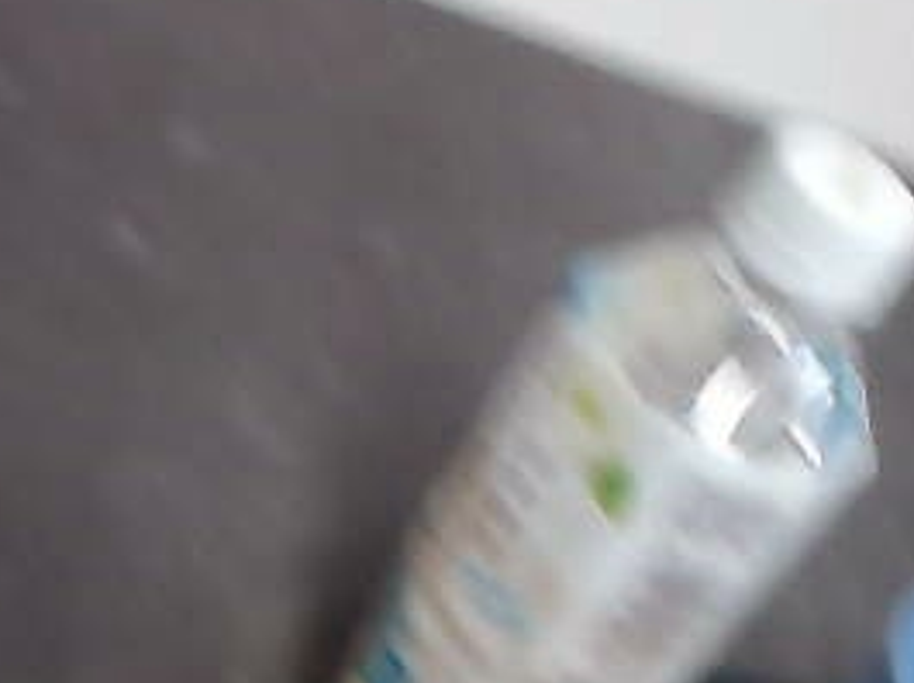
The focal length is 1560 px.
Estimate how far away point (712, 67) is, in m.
0.809
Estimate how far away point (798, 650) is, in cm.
53.5
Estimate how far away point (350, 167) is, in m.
0.621
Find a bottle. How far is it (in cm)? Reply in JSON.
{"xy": [670, 436], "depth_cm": 27.0}
